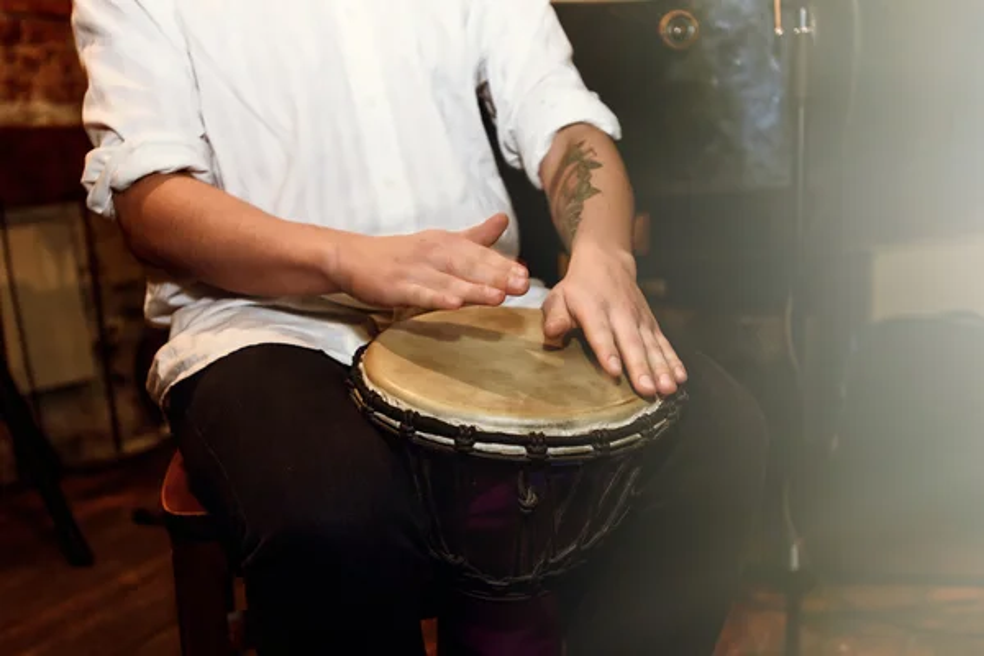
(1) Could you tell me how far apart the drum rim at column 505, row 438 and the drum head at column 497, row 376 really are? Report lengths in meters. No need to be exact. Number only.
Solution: 0.1
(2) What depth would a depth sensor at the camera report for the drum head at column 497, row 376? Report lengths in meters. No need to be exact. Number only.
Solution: 1.4
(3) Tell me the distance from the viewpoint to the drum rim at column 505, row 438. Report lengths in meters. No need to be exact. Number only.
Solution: 1.3
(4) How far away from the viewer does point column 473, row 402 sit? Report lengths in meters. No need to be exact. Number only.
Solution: 1.3
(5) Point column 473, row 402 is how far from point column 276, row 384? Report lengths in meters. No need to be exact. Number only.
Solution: 0.2
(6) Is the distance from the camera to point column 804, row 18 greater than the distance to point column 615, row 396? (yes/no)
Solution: Yes
